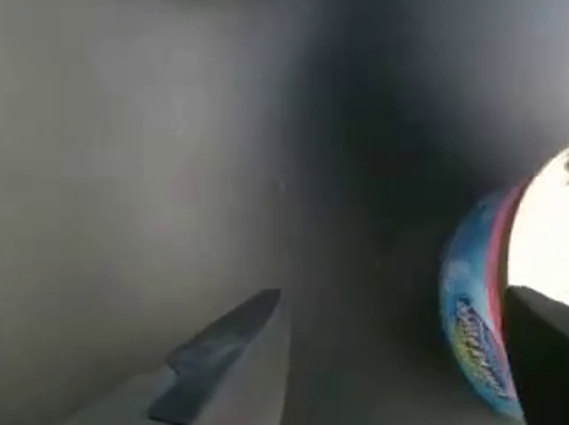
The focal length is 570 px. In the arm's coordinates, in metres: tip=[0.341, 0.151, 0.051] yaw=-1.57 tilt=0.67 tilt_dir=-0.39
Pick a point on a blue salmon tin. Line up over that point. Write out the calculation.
Blue salmon tin: at (473, 275)
Going straight down, the gripper lands at: (327, 328)
Gap right in the image ≈ 0.030 m
Gap up in the image ≈ 0.013 m
Image right, in the arm's axes = (cos(yaw), sin(yaw)) = (cos(-1.57), sin(-1.57)) = (0.001, -1.000)
Image up, in the arm's axes = (-sin(yaw), cos(yaw)) = (1.000, 0.001)
Move = gap right × image right + gap up × image up = 0.030 × (0.001, -1.000) + 0.013 × (1.000, 0.001) = (0.013, -0.030) m
New position = tip + move = (0.341, 0.151) + (0.013, -0.030) = (0.354, 0.121) m
Distance to move = √(0.013² + (-0.030)²) = 0.033 m
Already lined up (within 0.02 m)? 0.033 ≥ 0.02, so no
